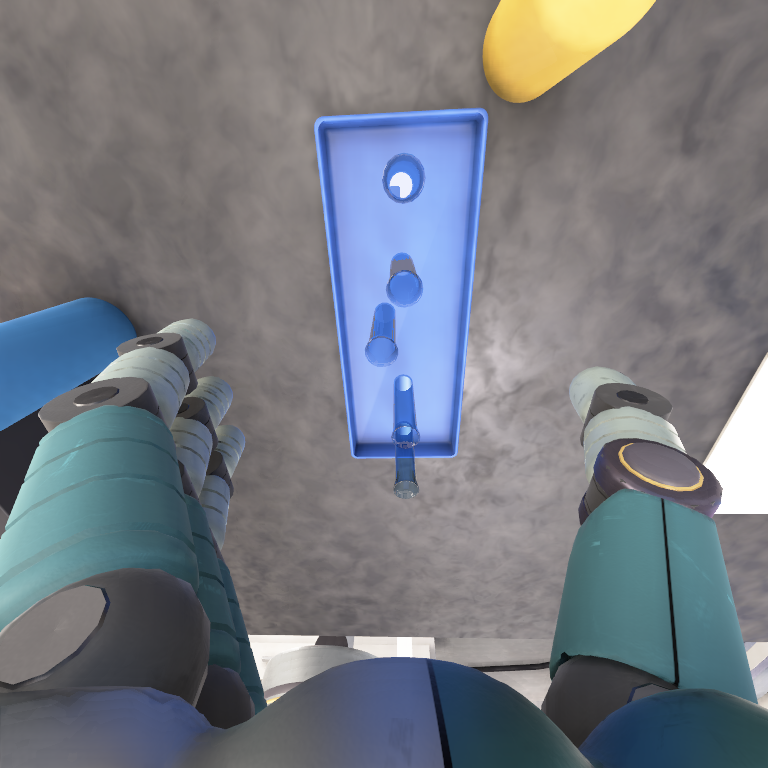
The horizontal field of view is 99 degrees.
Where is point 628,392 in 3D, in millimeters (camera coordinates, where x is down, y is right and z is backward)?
(4, 121, -162)

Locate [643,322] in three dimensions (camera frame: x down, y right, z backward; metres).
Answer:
(-0.069, 0.290, -0.366)

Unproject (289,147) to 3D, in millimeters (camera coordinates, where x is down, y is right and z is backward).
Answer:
(-214, -86, -297)

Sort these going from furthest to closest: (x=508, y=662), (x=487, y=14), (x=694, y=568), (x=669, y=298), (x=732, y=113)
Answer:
(x=508, y=662), (x=669, y=298), (x=732, y=113), (x=487, y=14), (x=694, y=568)

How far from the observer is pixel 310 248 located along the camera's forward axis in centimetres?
33.8

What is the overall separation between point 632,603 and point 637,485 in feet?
0.144

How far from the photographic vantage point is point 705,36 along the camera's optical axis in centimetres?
25.4

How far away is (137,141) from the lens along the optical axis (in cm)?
29.8

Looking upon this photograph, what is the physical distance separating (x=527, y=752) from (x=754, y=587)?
94.1cm

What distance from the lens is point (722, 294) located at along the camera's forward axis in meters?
0.349

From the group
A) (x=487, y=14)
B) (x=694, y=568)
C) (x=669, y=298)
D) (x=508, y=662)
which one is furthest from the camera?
(x=508, y=662)

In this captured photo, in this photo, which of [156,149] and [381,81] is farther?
[156,149]

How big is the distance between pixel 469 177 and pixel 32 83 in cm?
38.5

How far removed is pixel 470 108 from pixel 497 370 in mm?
256

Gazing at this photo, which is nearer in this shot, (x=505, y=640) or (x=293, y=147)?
(x=293, y=147)

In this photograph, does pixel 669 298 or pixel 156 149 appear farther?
pixel 669 298

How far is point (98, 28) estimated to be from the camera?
0.262 m

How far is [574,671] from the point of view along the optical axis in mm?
72

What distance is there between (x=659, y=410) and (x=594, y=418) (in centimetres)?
2.6

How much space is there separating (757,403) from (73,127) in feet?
2.597

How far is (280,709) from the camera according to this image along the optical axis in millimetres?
37

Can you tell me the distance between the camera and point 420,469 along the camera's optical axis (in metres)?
0.483

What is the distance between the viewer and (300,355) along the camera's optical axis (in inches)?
15.67
